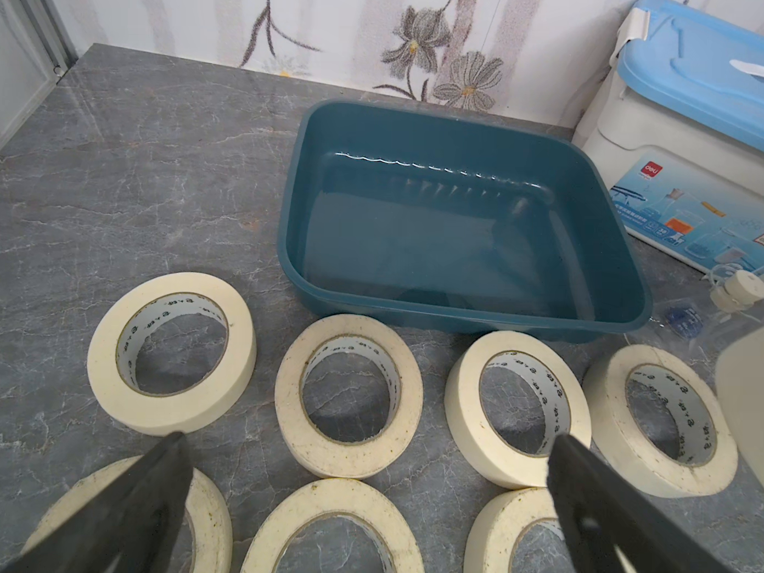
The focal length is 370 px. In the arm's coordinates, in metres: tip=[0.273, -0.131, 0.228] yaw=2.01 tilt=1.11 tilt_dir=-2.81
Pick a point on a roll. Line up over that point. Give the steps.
Roll: at (178, 294)
Where the gripper would land: (311, 500)
Gap right in the picture ≈ -0.121 m
Gap up in the picture ≈ 0.135 m
Picture right, in the arm's axes = (cos(yaw), sin(yaw)) = (cos(2.01), sin(2.01)) = (-0.425, 0.905)
Picture up, in the arm's axes = (-sin(yaw), cos(yaw)) = (-0.905, -0.425)
Move = gap right × picture right + gap up × picture up = -0.121 × (-0.425, 0.905) + 0.135 × (-0.905, -0.425) = (-0.071, -0.167) m
New position = tip + move = (0.273, -0.131) + (-0.071, -0.167) = (0.202, -0.298) m
Distance to move = √((-0.071)² + (-0.167)²) = 0.181 m
Lined up to begin with (within 0.02 m)? 0.181 ≥ 0.02, so no
